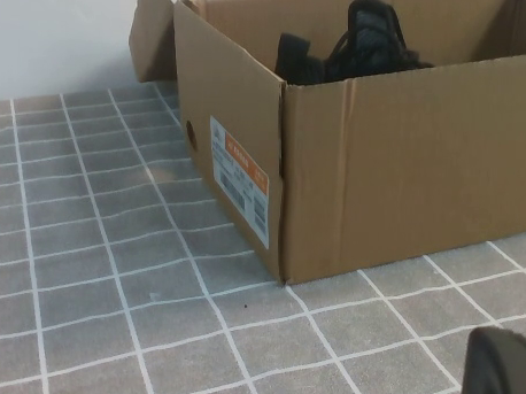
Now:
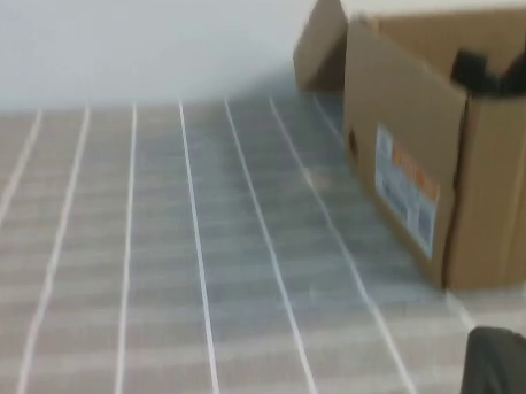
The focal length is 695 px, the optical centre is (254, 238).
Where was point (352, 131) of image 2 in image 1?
[188, 122]
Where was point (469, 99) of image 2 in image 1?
[285, 85]
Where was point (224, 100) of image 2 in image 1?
[59, 94]
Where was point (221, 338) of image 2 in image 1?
[54, 354]
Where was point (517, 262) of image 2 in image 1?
[349, 245]
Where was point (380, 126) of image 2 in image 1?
[213, 116]
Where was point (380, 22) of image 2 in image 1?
[207, 5]
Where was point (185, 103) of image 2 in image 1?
[16, 100]
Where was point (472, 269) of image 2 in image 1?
[308, 256]
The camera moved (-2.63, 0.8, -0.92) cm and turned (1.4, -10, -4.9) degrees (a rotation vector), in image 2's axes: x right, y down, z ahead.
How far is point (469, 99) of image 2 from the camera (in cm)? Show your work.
Match in image 1: (285, 85)
Lens distortion: small
With the camera's turn undone = (285, 85) rotated by (-1.4, 10, 4.9) degrees = (421, 108)
Parallax in x = 421 - 469 = -48 px
Pixels from centre = 421 - 254 = 167 px
Depth = (focal length * move right - pixels from centre * move ahead) / parallax = (695 * (-2.63) - 167 * (-0.92)) / (-48) = (-1827.85 - (-153.64)) / (-48) = -1674.21 / (-48) = 34.9 cm
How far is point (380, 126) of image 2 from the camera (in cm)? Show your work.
Match in image 1: (213, 116)
Lens distortion: small
With the camera's turn undone = (213, 116) rotated by (-1.4, 10, 4.9) degrees = (344, 135)
Parallax in x = 344 - 380 = -36 px
Pixels from centre = 344 - 254 = 90 px
Depth = (focal length * move right - pixels from centre * move ahead) / parallax = (695 * (-2.63) - 90 * (-0.92)) / (-36) = (-1827.85 - (-82.8)) / (-36) = -1745.05 / (-36) = 48.5 cm
